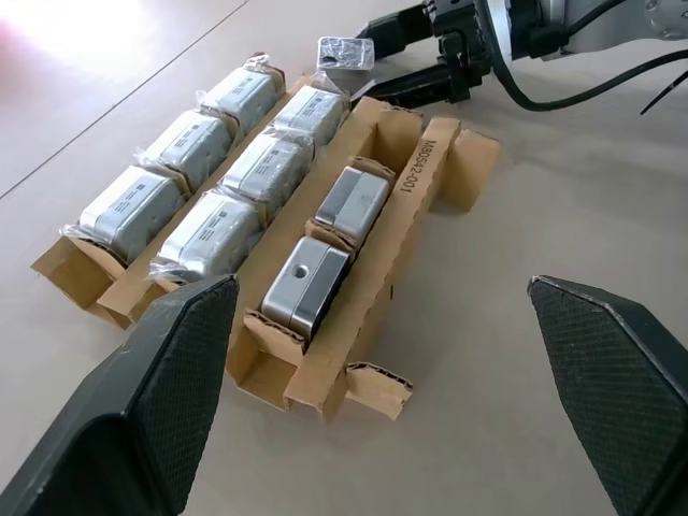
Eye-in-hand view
> Please tell me the depth of point (x=191, y=148) as seen from the camera. Answer in cm.
21.1 centimetres
> From this vantage point, how far off is point (x=627, y=453)? Answer in cm.
6.8 centimetres
> Where along the depth axis is point (x=383, y=237), counting from the camera? Answer in cm.
19.6 centimetres
> Which of point (x=8, y=294) and point (x=383, y=374) is the camera farther from?
Point (x=8, y=294)
